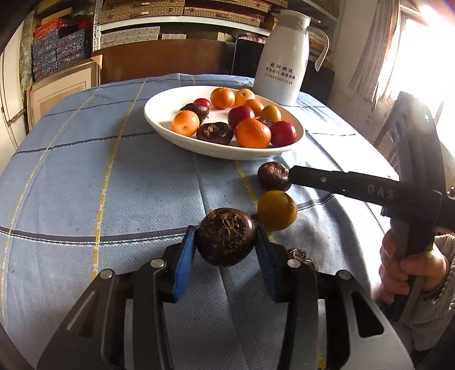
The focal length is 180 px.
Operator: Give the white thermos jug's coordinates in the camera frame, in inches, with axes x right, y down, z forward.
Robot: (6.0, -12.9, 13.7)
